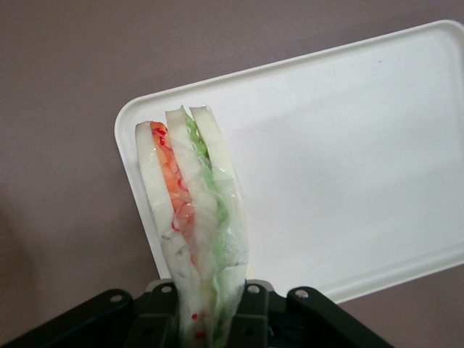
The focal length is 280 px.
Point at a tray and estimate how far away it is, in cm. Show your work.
Pixel: (348, 167)
Edge pixels: (284, 61), (345, 301)
Span in pixels = √((345 − 284)² + (301 − 61)²) = 248 px
Actual span ≈ 27.4 cm
Distance = focal length × actual span ÷ span in pixels = 280 × 27.4 ÷ 248 = 30.9 cm
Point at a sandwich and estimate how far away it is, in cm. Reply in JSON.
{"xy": [192, 218], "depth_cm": 12.1}
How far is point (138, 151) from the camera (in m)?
0.14
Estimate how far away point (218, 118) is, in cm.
28.9
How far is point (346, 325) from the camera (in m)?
0.09
